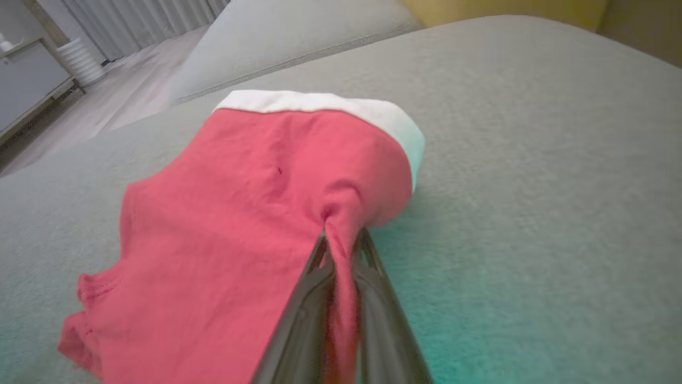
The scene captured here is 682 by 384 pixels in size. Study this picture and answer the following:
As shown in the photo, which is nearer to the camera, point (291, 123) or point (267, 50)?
point (291, 123)

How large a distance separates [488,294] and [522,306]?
0.047 feet

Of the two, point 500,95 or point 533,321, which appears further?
point 500,95

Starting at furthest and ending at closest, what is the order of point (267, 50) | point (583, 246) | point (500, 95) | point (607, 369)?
1. point (267, 50)
2. point (500, 95)
3. point (583, 246)
4. point (607, 369)

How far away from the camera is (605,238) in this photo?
0.394 feet

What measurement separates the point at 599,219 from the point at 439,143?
0.095 meters

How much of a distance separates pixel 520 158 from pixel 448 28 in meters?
0.265

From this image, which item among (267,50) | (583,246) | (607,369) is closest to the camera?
(607,369)

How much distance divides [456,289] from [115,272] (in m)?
0.179

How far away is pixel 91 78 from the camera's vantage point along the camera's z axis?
2.425 meters

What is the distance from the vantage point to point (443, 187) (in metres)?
0.156

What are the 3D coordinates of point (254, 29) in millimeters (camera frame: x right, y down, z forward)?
(-195, -414, 581)

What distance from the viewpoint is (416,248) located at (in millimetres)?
137

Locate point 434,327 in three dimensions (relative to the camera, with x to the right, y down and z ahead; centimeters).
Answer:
(4.1, 5.0, 11.5)

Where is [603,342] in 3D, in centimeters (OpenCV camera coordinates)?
(10.3, 5.1, 9.8)

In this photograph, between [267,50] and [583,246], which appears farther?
[267,50]

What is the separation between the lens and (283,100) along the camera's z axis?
0.142 meters

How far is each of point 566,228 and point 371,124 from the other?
4.33 inches

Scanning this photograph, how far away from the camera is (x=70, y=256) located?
0.185 metres

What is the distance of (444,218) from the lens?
14.4 centimetres

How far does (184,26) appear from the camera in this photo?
2909 millimetres

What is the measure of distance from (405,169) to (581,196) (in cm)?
10.4

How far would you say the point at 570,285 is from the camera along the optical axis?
0.112 metres
